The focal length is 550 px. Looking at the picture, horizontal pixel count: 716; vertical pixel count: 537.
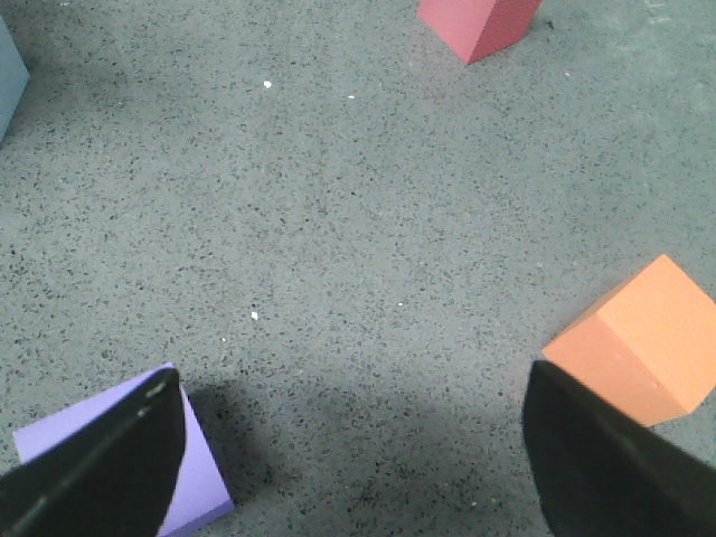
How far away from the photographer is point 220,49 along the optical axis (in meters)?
0.387

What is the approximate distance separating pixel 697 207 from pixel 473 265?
0.182 m

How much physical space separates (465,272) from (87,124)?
9.81 inches

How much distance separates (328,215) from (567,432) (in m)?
0.258

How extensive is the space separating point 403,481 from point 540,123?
271 millimetres

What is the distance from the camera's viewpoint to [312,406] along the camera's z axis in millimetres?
287

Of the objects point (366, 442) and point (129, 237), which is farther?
point (129, 237)

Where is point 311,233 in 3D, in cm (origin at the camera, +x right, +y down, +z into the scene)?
(-2.6, -1.4, 33.3)

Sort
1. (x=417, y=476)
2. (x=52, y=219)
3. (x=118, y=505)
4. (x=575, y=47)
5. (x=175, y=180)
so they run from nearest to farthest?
(x=118, y=505), (x=417, y=476), (x=52, y=219), (x=175, y=180), (x=575, y=47)

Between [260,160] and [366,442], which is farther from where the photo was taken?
[260,160]

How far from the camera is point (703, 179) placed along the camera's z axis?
0.408 metres

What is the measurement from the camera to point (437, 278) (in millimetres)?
333

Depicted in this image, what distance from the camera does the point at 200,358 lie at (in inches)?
11.34

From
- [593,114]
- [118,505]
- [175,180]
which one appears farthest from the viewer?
[593,114]

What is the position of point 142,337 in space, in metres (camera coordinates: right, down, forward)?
(-0.110, 0.042, 0.288)

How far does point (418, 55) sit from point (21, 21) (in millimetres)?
274

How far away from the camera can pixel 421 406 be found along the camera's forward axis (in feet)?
0.972

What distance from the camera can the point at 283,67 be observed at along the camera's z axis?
38.9 cm

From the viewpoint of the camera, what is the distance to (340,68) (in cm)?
39.8

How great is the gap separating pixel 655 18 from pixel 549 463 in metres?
0.516

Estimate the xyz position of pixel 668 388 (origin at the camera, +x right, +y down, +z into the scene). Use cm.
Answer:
(14.4, 6.1, 25.6)

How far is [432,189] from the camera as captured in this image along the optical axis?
363 millimetres

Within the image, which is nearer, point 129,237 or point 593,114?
point 129,237
